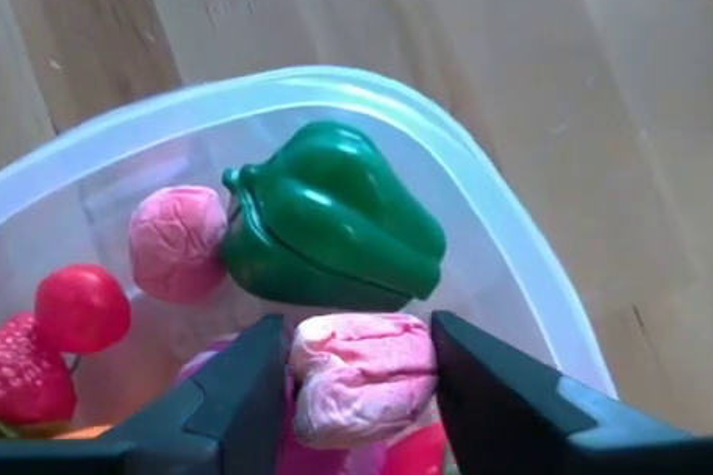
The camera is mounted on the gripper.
[request] If a gradient fades the image to black at its top edge, which of the strawberry at pixel (5, 375) or the pink ball would be dimmed more?
[reply] The pink ball
[request] To crop the pink ball out of the photo while keeping the strawberry at pixel (5, 375), which edge should you trim from: top or bottom?
[reply] Top
[request] If this image were a map with north pointing up, which of the green pepper at pixel (330, 222) or the small red tomato at pixel (82, 307) would lie further north?
[reply] The green pepper
[request] If the image were wrongly displayed as its mirror image, which way would one look from the pink ball to find the strawberry at pixel (5, 375), left or right?
[reply] Right
[request] Cutting a strip off one side of this photo to lose the green pepper at pixel (330, 222) but keep the pink ball, which side should I cut, right or left?
[reply] Right
[request] I want a half-size crop that excludes the strawberry at pixel (5, 375). Which half do I discard, left or right?
[reply] Left
